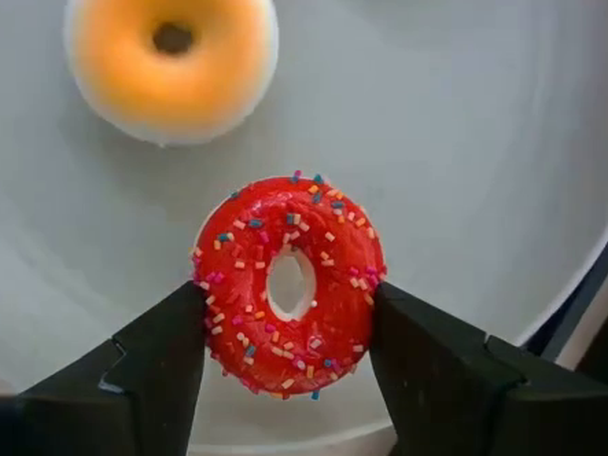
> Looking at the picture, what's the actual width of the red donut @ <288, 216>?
Width-wise, the red donut @ <288, 216> comes in at 0.041 metres.
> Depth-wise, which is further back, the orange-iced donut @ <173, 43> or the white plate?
Depth comparison of the orange-iced donut @ <173, 43> and the white plate: the farther is the white plate.
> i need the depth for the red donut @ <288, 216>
The red donut @ <288, 216> lies at roughly 0.100 metres from the camera.
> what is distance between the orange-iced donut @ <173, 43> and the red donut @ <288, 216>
The segment joining the orange-iced donut @ <173, 43> and the red donut @ <288, 216> has a length of 0.048 metres.
